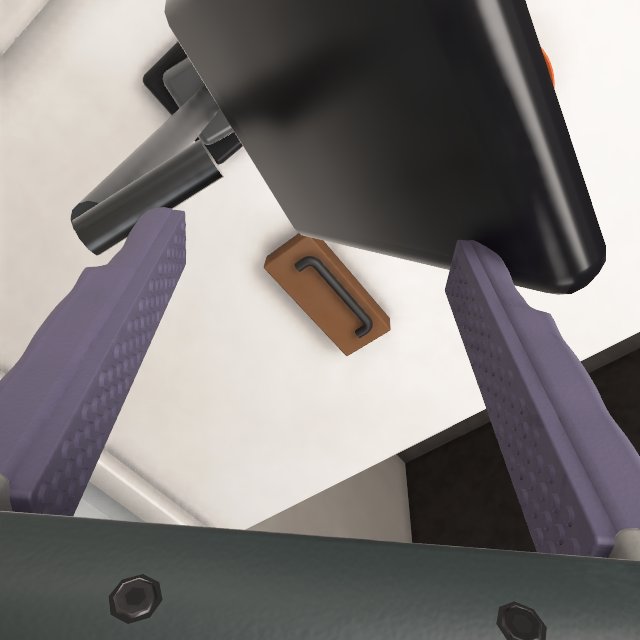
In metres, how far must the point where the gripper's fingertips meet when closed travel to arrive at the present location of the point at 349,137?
0.040

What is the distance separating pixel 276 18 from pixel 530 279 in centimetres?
10.3

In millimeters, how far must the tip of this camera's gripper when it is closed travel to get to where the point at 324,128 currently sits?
48

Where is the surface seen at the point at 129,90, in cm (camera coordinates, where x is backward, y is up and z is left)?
(-52.8, 20.7, 17.2)

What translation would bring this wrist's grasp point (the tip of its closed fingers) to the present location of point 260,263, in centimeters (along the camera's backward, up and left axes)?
(-45.0, 4.0, 6.3)

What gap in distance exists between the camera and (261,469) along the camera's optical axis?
2.580ft

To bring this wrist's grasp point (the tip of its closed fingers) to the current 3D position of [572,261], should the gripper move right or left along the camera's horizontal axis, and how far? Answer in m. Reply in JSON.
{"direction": "right", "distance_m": 0.062}

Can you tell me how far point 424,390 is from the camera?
0.697 m

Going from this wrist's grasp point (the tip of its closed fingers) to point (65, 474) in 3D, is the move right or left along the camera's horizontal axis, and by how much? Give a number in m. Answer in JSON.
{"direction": "left", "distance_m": 0.038}

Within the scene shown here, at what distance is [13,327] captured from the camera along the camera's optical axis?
680 mm

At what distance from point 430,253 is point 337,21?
7.5 centimetres

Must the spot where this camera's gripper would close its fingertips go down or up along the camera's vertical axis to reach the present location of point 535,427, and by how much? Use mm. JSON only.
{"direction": "down", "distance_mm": 38}

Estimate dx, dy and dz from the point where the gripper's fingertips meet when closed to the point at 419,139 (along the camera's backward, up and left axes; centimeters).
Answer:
(1.5, 2.7, -2.6)

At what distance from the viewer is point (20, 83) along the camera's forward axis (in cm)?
53.0

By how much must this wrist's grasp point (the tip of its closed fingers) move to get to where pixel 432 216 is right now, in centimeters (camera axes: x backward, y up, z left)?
(-0.5, 1.1, -3.3)

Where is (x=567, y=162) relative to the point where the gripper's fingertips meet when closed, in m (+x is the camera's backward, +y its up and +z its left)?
(0.032, 0.017, -0.057)

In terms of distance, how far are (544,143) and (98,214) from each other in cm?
17.9

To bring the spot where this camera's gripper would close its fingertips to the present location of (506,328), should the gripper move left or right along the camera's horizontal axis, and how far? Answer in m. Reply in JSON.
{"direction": "right", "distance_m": 0.040}

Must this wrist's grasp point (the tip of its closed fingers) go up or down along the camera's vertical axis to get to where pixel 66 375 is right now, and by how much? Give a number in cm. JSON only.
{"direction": "down", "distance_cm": 2.9}

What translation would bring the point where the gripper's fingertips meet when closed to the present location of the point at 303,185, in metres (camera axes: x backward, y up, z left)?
(-0.069, 0.035, 0.007)
